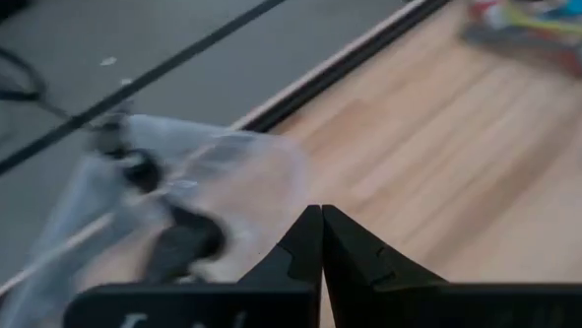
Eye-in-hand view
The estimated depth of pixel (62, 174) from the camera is 4.5 ft.
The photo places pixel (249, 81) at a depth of 5.0 ft.
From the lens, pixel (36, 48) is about 5.4 ft away.
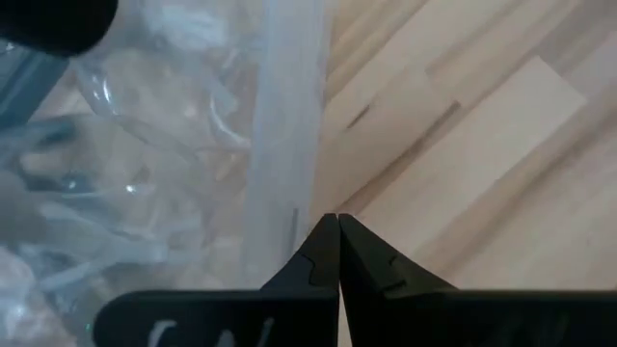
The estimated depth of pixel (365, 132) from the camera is 0.7 ft.
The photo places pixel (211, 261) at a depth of 0.8 ft.
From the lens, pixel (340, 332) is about 0.7 ft away.
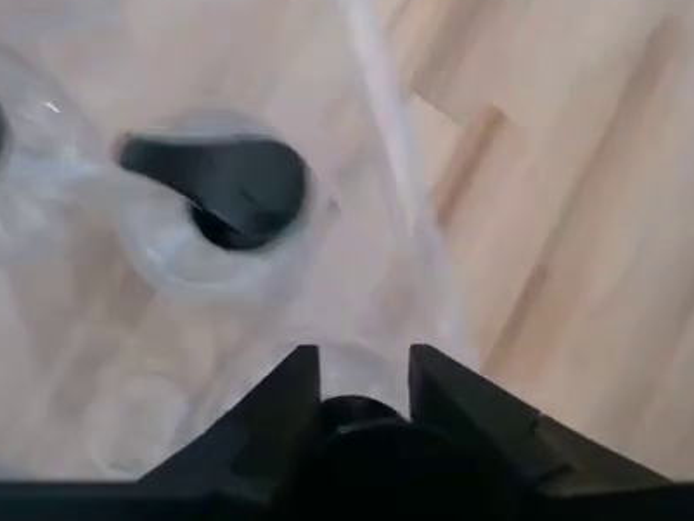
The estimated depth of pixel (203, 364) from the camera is 1.0 ft.
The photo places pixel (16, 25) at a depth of 0.9 ft.
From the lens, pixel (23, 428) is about 0.9 ft away.
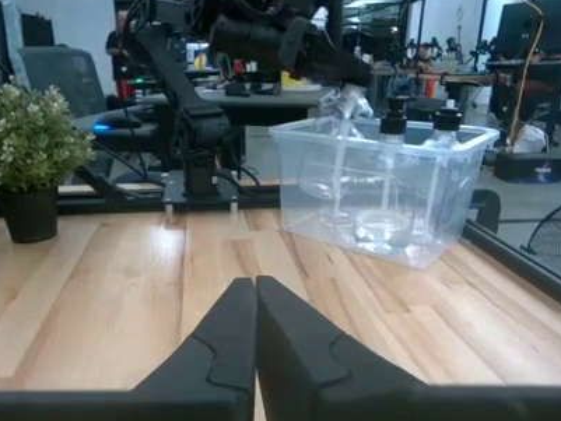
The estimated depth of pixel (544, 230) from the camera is 6.6 ft.
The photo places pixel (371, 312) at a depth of 1.5 ft.
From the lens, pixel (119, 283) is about 1.6 ft away.
